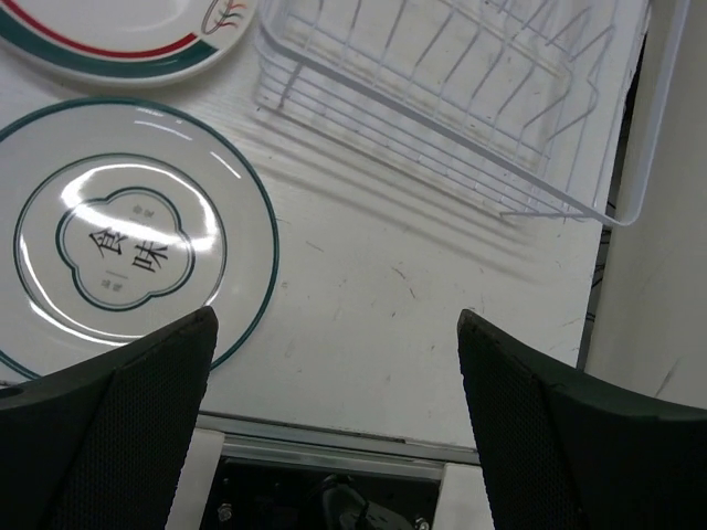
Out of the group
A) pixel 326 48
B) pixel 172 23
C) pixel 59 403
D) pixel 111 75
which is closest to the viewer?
pixel 59 403

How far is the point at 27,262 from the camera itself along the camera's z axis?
28.4 centimetres

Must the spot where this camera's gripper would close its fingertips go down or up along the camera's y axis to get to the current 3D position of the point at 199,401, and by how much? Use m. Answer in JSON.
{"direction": "down", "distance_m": 0.024}

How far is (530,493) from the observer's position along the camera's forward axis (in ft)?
0.290

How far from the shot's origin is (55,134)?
0.948 feet

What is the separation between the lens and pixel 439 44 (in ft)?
1.309

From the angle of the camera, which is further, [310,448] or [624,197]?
[624,197]

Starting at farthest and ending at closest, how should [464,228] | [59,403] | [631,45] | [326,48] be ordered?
1. [631,45]
2. [464,228]
3. [326,48]
4. [59,403]

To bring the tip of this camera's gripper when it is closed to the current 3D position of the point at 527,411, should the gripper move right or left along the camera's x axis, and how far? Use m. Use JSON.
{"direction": "right", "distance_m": 0.043}

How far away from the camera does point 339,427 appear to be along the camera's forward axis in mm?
363

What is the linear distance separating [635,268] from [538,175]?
17.7 centimetres

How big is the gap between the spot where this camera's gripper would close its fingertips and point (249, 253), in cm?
20.3

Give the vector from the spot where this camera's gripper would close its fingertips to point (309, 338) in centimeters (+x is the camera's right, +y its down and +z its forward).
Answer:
(-3.0, 3.8, 20.4)

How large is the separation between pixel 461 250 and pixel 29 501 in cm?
37.6

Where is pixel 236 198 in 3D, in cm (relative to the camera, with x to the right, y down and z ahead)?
(-9.0, -5.6, 33.2)

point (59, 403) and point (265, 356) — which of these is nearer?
point (59, 403)

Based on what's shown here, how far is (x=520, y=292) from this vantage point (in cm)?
43.2

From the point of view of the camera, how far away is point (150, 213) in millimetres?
311

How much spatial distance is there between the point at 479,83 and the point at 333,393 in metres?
0.318

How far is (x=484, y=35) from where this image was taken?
1.372 ft

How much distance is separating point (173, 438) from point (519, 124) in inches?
16.89

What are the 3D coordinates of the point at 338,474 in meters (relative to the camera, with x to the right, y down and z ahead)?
(-0.013, 0.167, 0.355)

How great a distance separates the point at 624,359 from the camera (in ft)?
1.570

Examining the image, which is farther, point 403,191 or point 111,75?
point 403,191

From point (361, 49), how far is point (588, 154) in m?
0.274

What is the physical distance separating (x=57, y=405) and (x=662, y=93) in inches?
25.94

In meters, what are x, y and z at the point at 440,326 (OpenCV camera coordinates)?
(0.079, 0.050, 0.398)
